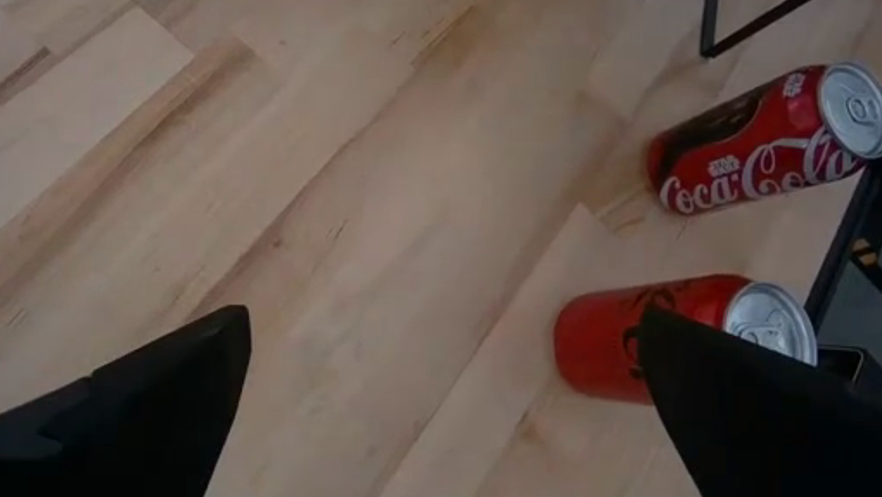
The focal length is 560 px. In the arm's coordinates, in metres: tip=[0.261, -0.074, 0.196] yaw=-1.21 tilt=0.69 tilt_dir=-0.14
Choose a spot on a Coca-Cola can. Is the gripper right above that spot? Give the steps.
Coca-Cola can: pixel (796, 134)
Where the gripper would land: (275, 360)
Error right in the image ≈ 0.244 m
Error up in the image ≈ 0.115 m
Image right, in the arm's axes = (cos(yaw), sin(yaw)) = (cos(-1.21), sin(-1.21)) = (0.353, -0.936)
Image up, in the arm's axes = (-sin(yaw), cos(yaw)) = (0.936, 0.353)
Move = error right × image right + error up × image up = 0.244 × (0.353, -0.936) + 0.115 × (0.936, 0.353) = (0.194, -0.188) m
New position = tip + move = (0.261, -0.074) + (0.194, -0.188) = (0.455, -0.262) m
Distance to move = √(0.194² + (-0.188)²) = 0.270 m
Lined up (within 0.02 m)? 0.270 ≥ 0.02, so no
